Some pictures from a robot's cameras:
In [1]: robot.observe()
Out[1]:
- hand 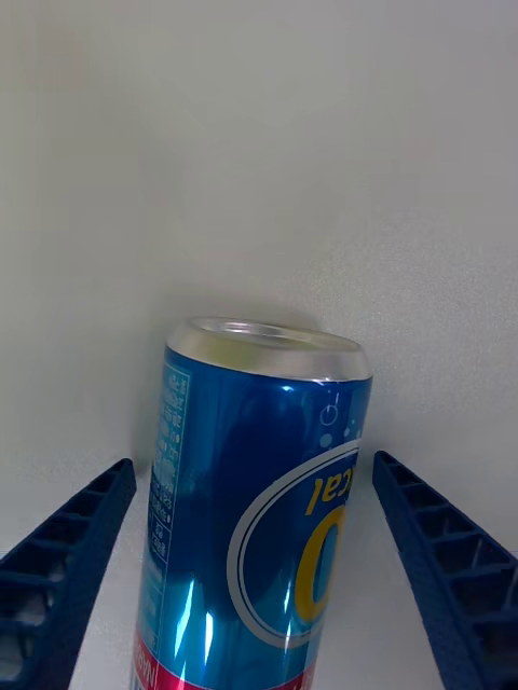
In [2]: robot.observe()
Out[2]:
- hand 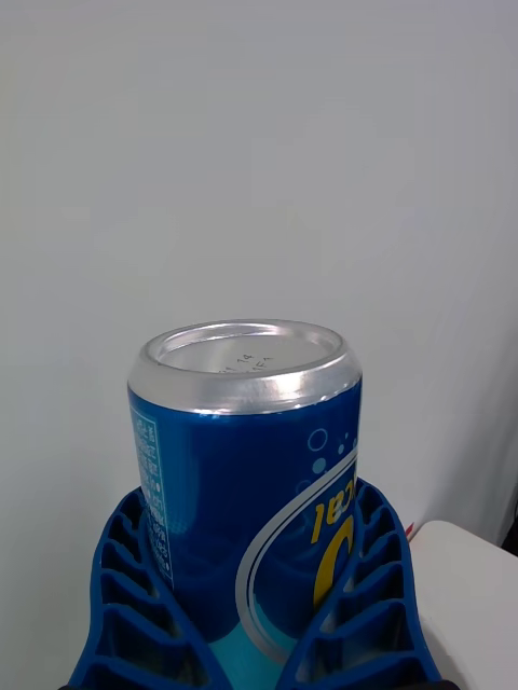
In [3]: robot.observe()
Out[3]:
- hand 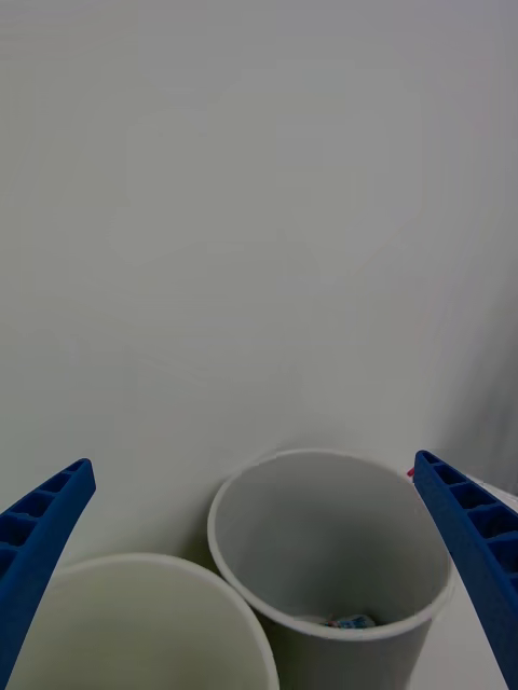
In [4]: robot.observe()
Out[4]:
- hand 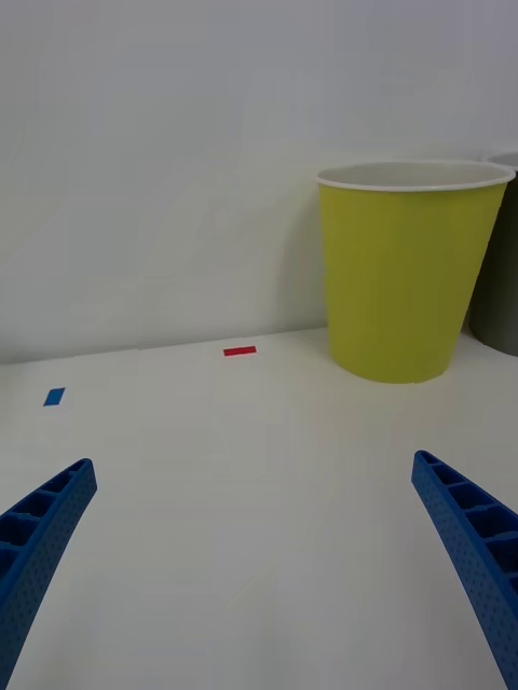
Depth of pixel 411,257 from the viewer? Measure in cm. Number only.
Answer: 41.6
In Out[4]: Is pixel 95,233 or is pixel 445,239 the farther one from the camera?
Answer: pixel 95,233
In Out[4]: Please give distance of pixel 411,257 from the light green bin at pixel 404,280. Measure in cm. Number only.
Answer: 2.7
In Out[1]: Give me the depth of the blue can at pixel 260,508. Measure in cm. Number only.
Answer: 9.0
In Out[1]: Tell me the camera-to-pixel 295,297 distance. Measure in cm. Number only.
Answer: 13.0
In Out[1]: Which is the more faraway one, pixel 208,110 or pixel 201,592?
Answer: pixel 208,110
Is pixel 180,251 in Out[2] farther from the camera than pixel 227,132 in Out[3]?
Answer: no
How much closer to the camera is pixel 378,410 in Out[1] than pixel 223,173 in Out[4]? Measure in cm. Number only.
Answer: 39.3
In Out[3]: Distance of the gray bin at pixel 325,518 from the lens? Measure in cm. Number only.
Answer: 46.6
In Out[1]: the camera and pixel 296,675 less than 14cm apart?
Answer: yes
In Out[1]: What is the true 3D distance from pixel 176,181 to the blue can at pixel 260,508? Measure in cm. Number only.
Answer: 9.5
